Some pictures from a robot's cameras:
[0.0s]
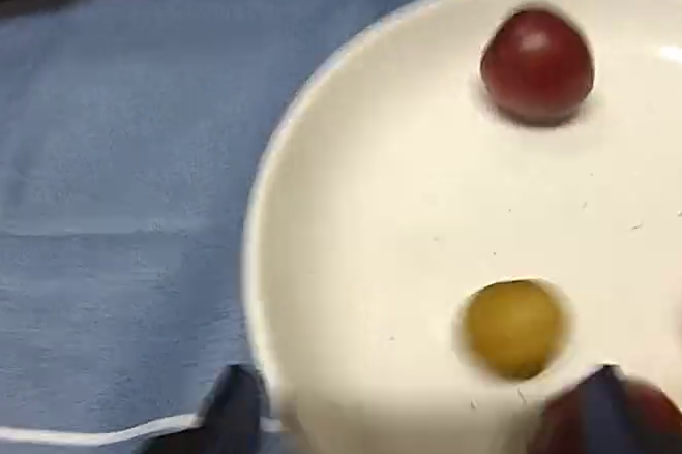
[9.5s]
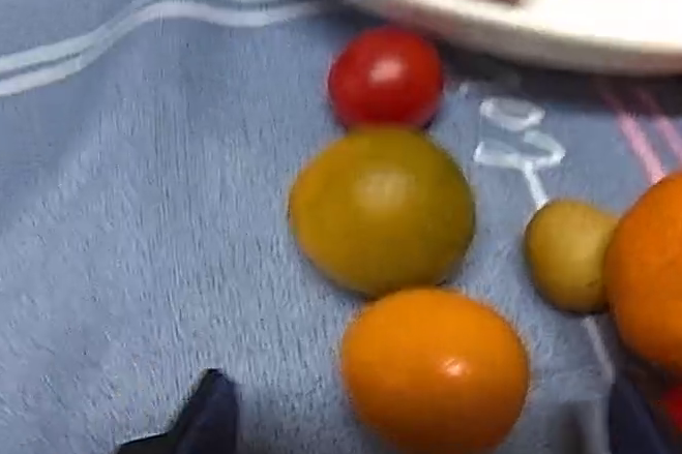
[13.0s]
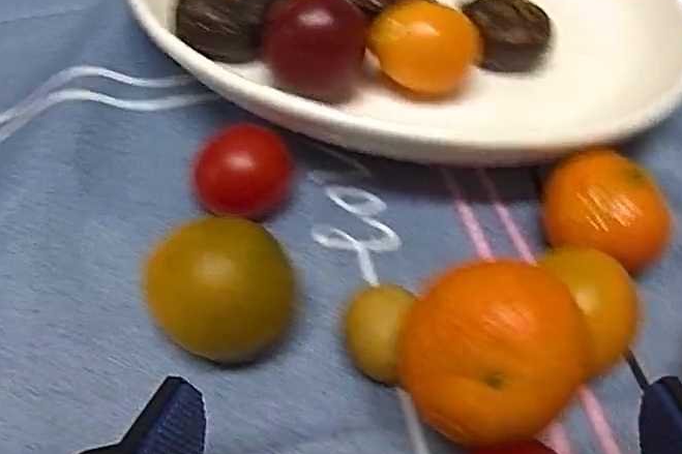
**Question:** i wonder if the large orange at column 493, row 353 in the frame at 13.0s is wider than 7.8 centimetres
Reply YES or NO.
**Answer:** NO.

